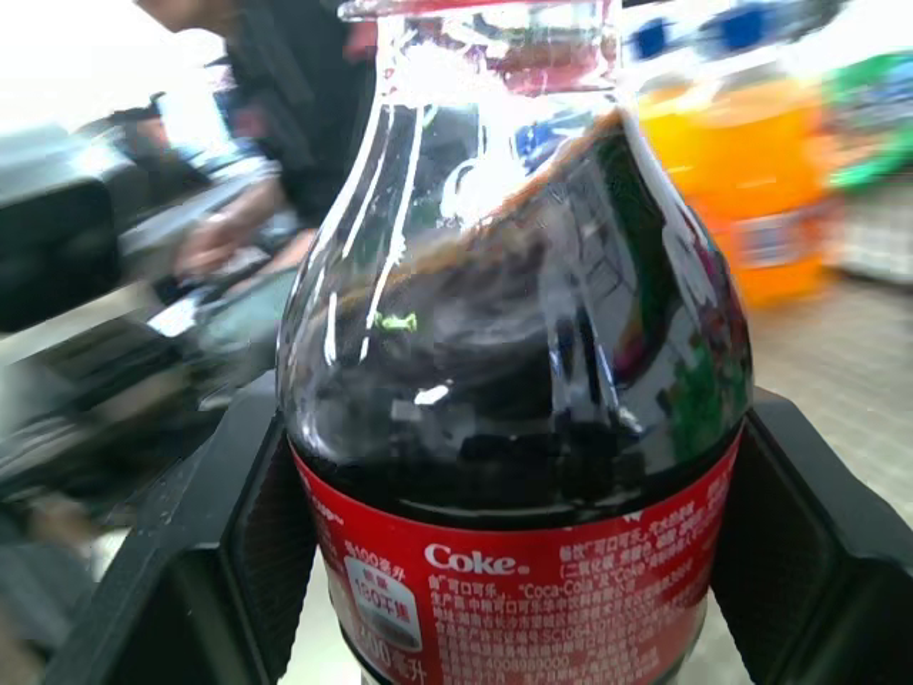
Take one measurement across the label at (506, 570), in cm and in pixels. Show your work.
Physical size ≈ 4.6 cm
Edges: (329, 578), (711, 562)
Apparent size = √((711 − 329)² + (578 − 562)²) = 382 px
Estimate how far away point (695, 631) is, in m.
0.071
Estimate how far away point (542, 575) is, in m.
0.055
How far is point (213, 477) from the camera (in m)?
0.063
